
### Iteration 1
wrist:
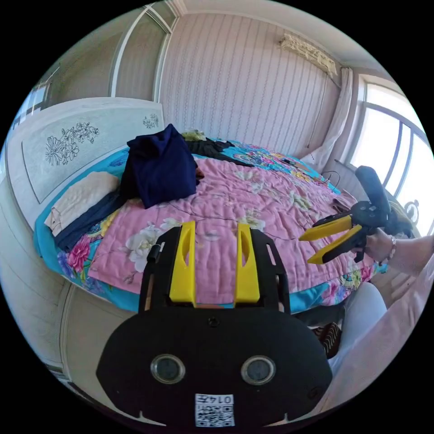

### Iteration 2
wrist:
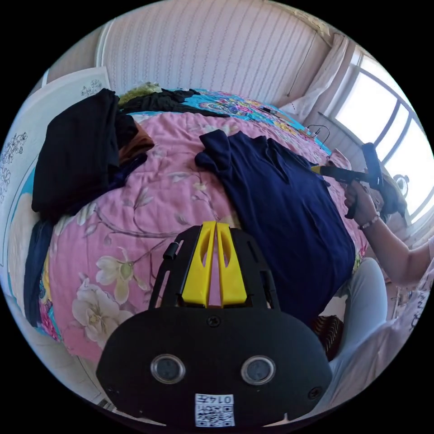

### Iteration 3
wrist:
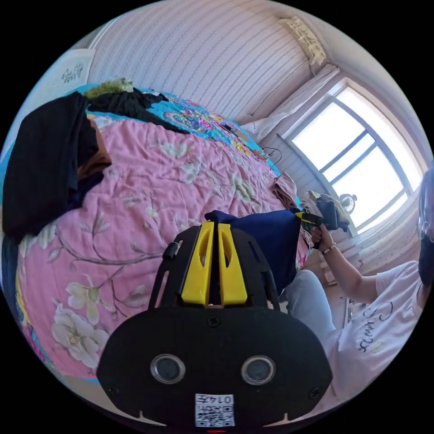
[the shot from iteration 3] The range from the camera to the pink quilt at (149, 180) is 309 millimeters.
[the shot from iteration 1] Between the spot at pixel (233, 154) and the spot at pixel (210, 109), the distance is 1087 millimeters.
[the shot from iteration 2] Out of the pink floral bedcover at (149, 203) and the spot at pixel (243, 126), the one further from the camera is the spot at pixel (243, 126).
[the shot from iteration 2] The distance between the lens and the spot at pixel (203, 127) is 406 millimeters.
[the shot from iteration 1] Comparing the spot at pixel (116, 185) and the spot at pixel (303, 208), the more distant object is the spot at pixel (303, 208).
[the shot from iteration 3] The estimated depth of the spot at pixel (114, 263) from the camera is 175 millimeters.
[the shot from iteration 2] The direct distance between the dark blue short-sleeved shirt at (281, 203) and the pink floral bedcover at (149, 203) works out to 296 millimeters.
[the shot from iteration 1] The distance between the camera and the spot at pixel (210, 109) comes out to 1422 millimeters.
